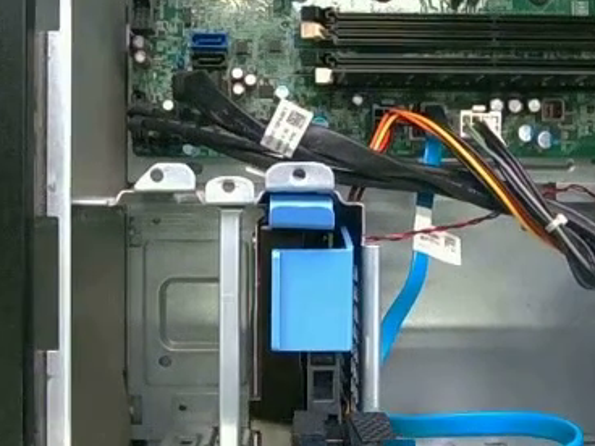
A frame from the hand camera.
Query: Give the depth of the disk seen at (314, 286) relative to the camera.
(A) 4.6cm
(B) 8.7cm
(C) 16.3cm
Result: C
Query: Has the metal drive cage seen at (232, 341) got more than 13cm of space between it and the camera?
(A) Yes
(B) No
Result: A
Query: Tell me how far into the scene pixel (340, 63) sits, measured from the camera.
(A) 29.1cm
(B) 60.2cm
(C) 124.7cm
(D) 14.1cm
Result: A
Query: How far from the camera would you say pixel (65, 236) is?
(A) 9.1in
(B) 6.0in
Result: B
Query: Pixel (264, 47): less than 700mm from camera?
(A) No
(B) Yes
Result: B
